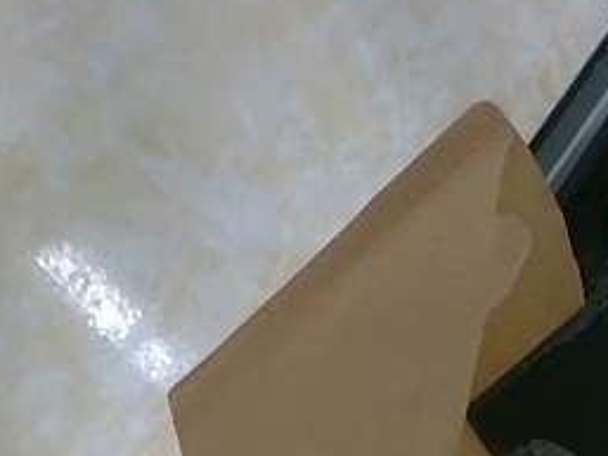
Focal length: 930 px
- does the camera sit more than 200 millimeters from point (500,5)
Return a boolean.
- true
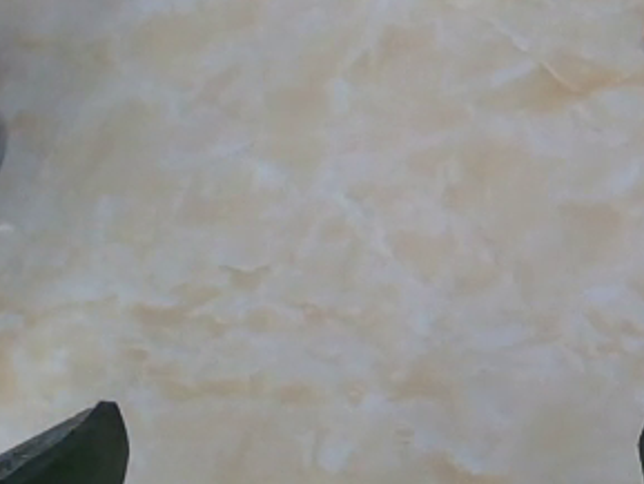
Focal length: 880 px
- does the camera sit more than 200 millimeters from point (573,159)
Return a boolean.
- true
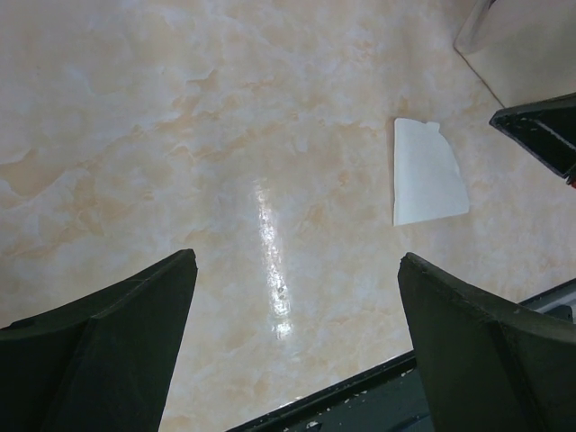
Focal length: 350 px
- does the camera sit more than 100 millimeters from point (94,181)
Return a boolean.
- true
